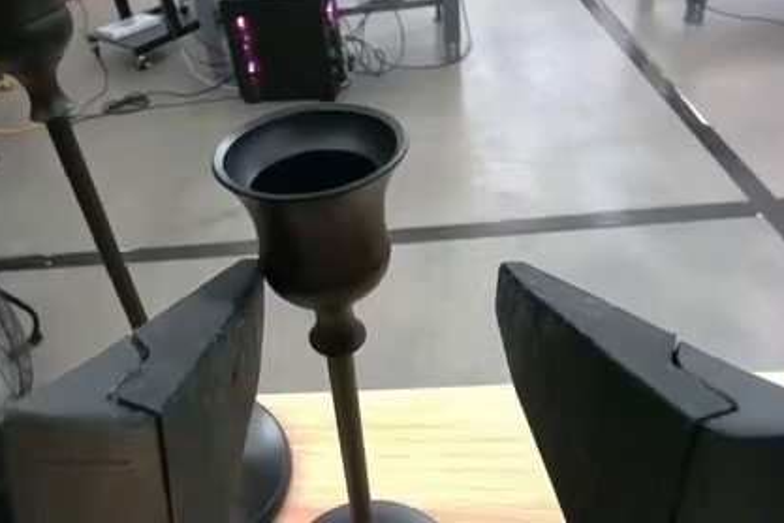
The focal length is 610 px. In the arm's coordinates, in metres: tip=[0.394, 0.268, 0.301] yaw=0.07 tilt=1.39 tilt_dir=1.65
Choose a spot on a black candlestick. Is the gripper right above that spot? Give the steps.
Black candlestick: pixel (305, 164)
Spot straight below the gripper: (379, 295)
Gap right in the picture ≈ -0.013 m
Gap up in the picture ≈ 0.016 m
Picture right, in the arm's axes = (cos(yaw), sin(yaw)) = (cos(0.07), sin(0.07)) = (0.998, 0.070)
Picture up, in the arm's axes = (-sin(yaw), cos(yaw)) = (-0.070, 0.998)
Move = gap right × picture right + gap up × picture up = -0.013 × (0.998, 0.070) + 0.016 × (-0.070, 0.998) = (-0.014, 0.015) m
New position = tip + move = (0.394, 0.268) + (-0.014, 0.015) = (0.380, 0.283) m
Distance to move = √((-0.014)² + 0.015²) = 0.021 m
Lined up (within 0.02 m)? 0.021 ≥ 0.02, so no
